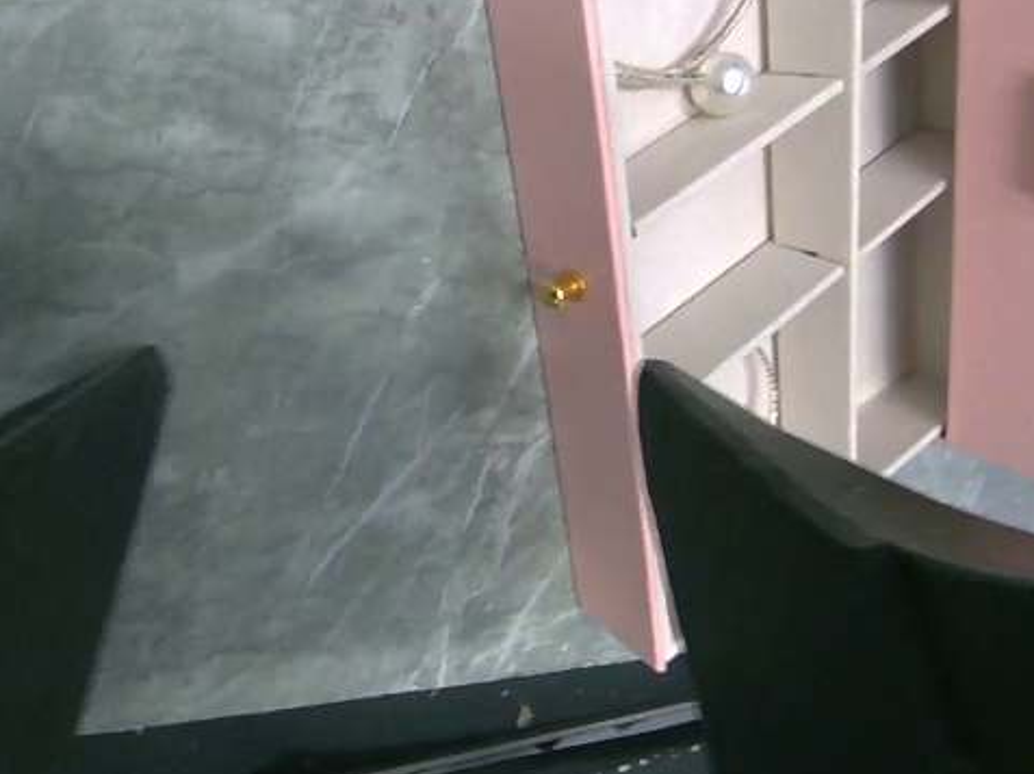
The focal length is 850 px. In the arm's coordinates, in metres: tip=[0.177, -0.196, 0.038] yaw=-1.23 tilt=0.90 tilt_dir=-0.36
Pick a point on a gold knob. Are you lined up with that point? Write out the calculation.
Gold knob: pixel (564, 291)
Spot straight below the gripper: (309, 334)
Error right in the picture ≈ 0.054 m
Error up in the picture ≈ 0.004 m
Picture right, in the arm's axes = (cos(yaw), sin(yaw)) = (cos(-1.23), sin(-1.23)) = (0.334, -0.942)
Picture up, in the arm's axes = (-sin(yaw), cos(yaw)) = (0.942, 0.334)
Move = error right × picture right + error up × picture up = 0.054 × (0.334, -0.942) + 0.004 × (0.942, 0.334) = (0.022, -0.050) m
Goal = tip + move = (0.177, -0.196) + (0.022, -0.050) = (0.199, -0.246) m
Length of the move = √(0.022² + (-0.050)²) = 0.055 m
Lined up (within 0.02 m)? 0.055 ≥ 0.02, so no
